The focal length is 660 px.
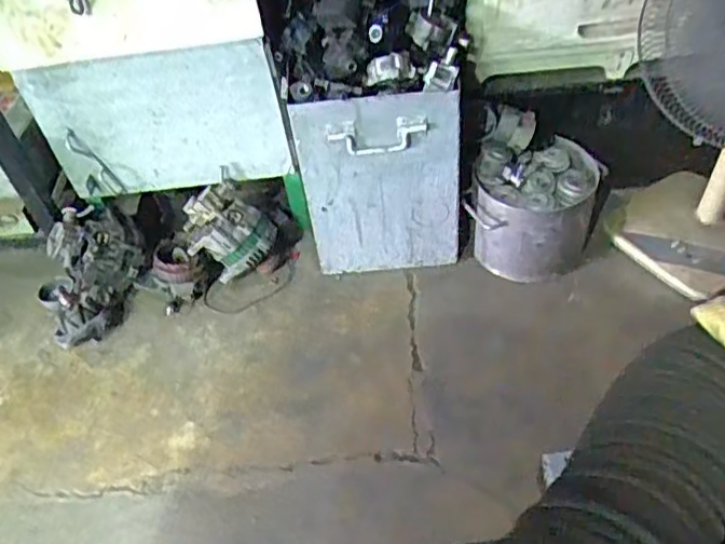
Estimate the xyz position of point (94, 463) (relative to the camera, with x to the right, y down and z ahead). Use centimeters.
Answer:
(-50.5, 36.1, 124.0)

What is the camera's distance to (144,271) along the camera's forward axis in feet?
4.70

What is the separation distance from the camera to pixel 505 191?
51.50 inches

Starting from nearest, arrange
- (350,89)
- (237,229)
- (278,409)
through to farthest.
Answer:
1. (350,89)
2. (278,409)
3. (237,229)

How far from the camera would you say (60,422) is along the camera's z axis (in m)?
1.32

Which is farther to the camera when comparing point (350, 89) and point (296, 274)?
point (296, 274)

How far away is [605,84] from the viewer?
129.6cm

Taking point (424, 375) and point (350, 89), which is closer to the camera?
point (350, 89)

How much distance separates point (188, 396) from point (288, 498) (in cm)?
30.3

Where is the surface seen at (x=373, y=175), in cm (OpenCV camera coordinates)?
(2.2, -18.7, 127.2)

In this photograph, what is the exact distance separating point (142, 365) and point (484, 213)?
0.78 meters

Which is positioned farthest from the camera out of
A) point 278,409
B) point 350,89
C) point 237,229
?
point 237,229

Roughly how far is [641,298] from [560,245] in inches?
7.42

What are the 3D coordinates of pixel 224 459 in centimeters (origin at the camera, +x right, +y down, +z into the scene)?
(-25.6, 34.8, 122.4)

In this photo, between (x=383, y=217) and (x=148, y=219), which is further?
(x=148, y=219)

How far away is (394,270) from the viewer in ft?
4.81

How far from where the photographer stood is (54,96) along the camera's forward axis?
1.30m

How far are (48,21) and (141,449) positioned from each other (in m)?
0.80

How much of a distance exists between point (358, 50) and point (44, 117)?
658 mm

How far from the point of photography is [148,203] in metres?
1.52

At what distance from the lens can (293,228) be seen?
4.981ft

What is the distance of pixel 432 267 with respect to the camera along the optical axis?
1.45m

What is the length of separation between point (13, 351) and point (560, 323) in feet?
3.81
